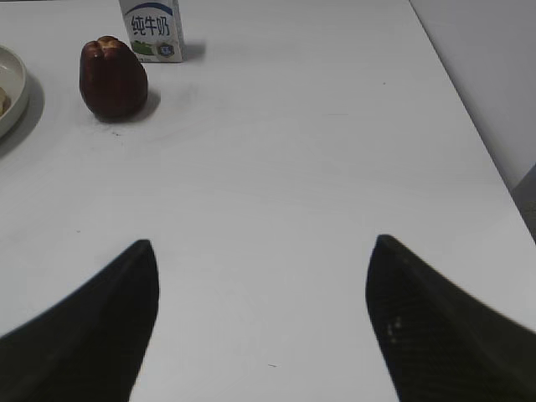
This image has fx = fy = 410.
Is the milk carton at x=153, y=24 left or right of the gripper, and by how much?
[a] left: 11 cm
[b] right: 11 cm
[a] left: 11 cm
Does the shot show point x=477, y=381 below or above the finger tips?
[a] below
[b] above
[a] below
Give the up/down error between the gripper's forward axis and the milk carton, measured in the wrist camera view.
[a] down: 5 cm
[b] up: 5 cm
[b] up: 5 cm
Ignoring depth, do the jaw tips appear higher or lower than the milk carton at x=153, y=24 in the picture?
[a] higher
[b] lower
[b] lower
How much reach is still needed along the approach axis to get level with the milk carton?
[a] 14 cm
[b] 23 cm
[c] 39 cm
[c] 39 cm
